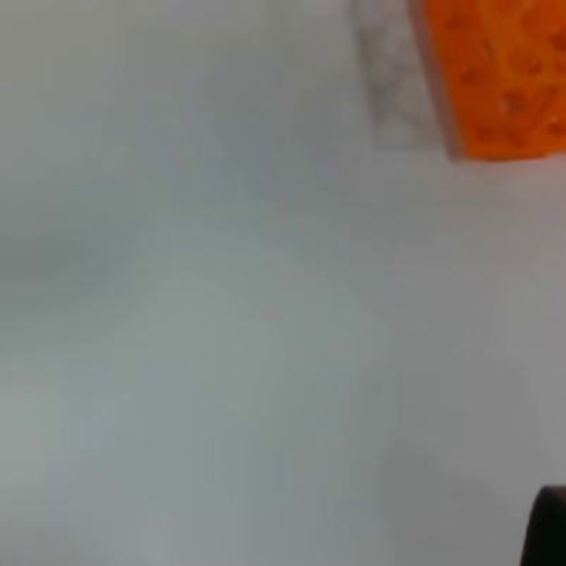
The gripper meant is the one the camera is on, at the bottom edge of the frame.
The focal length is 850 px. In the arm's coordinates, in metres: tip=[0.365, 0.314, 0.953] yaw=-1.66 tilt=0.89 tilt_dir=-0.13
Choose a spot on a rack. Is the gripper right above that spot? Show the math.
Rack: at (521, 70)
Spot straight below the gripper: below the image
Error right in the image ≈ 0.162 m
Error up in the image ≈ 0.256 m
Image right, in the arm's axes = (cos(yaw), sin(yaw)) = (cos(-1.66), sin(-1.66)) = (-0.089, -0.996)
Image up, in the arm's axes = (-sin(yaw), cos(yaw)) = (0.996, -0.089)
Move = error right × image right + error up × image up = 0.162 × (-0.089, -0.996) + 0.256 × (0.996, -0.089) = (0.241, -0.184) m
Goal = tip + move = (0.365, 0.314) + (0.241, -0.184) = (0.606, 0.130) m
Length of the move = √(0.241² + (-0.184)²) = 0.303 m
Lined up (within 0.02 m)? 0.303 ≥ 0.02, so no
